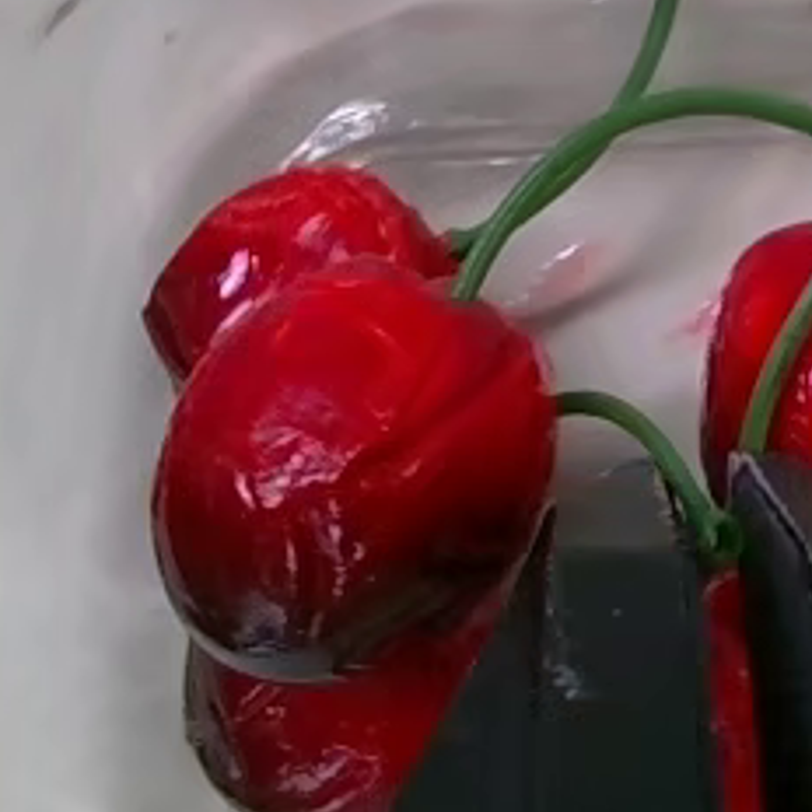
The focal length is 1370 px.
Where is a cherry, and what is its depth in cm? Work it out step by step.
Position in the image: (292, 225)
Opposite edges: (143, 310), (407, 206)
Size in pixels = √((407 − 143)² + (310 − 206)²) = 284 px
Actual size ≈ 2.6 cm
Depth = focal length × actual size / size in pixels = 1370 × 2.6 / 284 = 12.5 cm
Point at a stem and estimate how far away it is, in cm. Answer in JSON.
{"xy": [719, 523], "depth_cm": 10.0}
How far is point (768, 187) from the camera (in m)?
0.136
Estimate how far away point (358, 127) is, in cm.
13.9
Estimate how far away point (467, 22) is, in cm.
13.7
